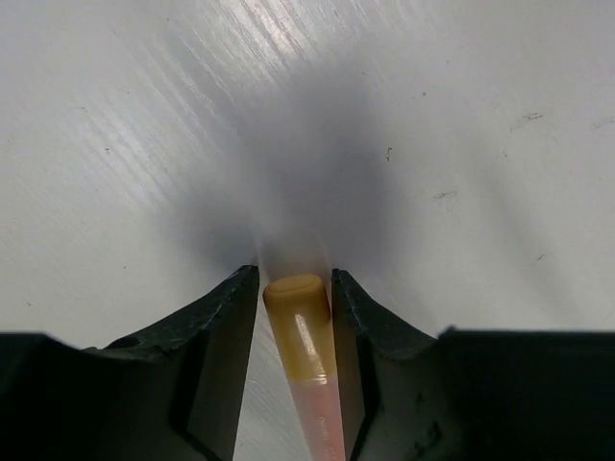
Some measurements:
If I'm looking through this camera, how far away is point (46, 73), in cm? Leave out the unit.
12.0
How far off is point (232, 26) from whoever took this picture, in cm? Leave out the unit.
11.7
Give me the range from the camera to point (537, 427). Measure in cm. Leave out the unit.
3.0
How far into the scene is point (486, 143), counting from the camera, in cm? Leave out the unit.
13.1
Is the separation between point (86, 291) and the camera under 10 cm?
no
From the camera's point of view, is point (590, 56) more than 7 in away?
no
